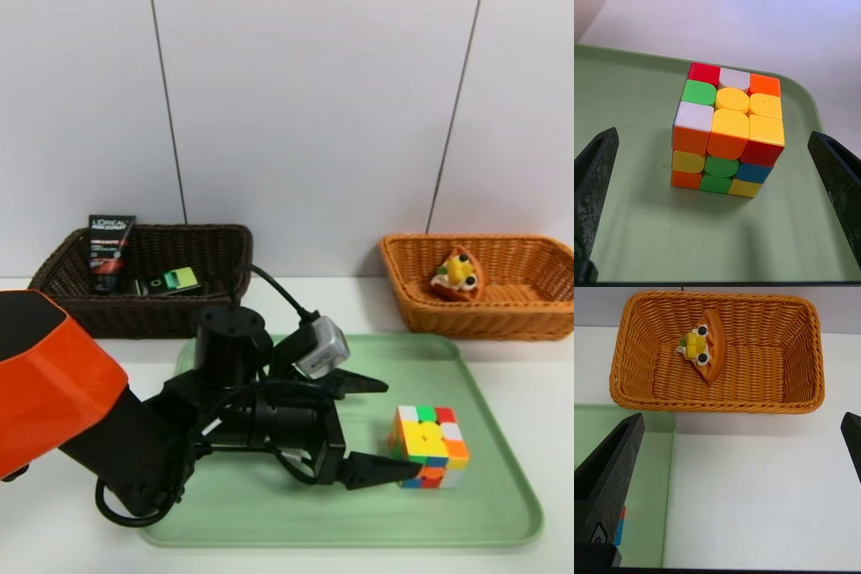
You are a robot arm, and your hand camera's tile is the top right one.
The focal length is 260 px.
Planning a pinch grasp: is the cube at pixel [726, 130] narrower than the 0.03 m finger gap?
no

